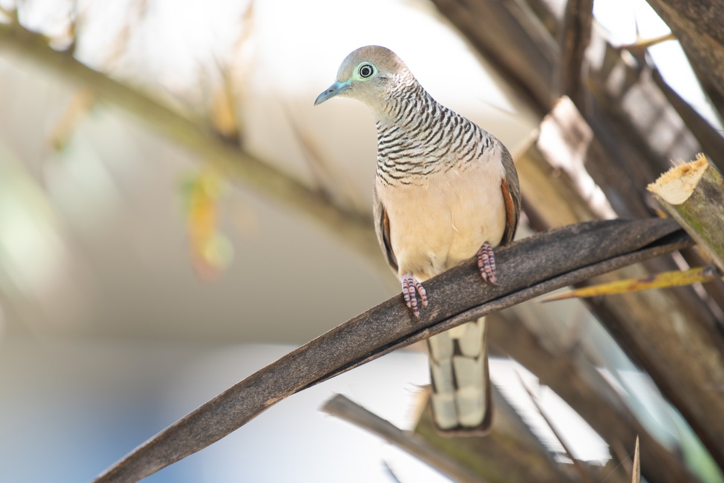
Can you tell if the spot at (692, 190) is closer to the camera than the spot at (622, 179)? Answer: yes
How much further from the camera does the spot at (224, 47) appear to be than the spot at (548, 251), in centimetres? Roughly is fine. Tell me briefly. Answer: About 22 centimeters further away.
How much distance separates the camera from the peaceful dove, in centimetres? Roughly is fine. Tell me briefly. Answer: Roughly 52 centimeters.
